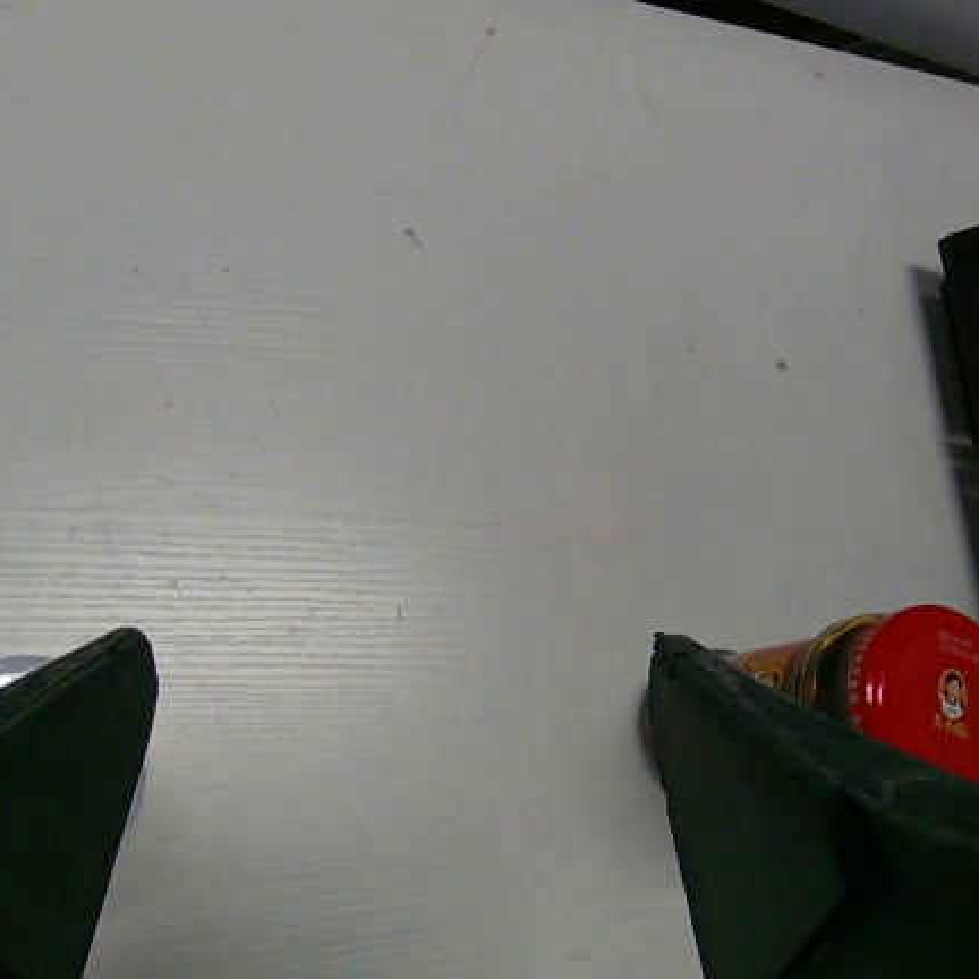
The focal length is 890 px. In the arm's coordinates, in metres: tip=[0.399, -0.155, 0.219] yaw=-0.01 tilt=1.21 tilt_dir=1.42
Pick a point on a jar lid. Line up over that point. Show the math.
Jar lid: pixel (932, 685)
Going straight down, the gripper lands at: (230, 749)
Error right in the picture ≈ 0.196 m
Error up in the picture ≈ 0.015 m
Picture right, in the arm's axes = (cos(yaw), sin(yaw)) = (cos(-0.01), sin(-0.01)) = (1.000, -0.010)
Picture up, in the arm's axes = (-sin(yaw), cos(yaw)) = (0.010, 1.000)
Move = error right × picture right + error up × picture up = 0.196 × (1.000, -0.010) + 0.015 × (0.010, 1.000) = (0.196, 0.013) m
New position = tip + move = (0.399, -0.155) + (0.196, 0.013) = (0.595, -0.142) m
Distance to move = √(0.196² + 0.013²) = 0.196 m
Already lined up (within 0.02 m)? 0.196 ≥ 0.02, so no
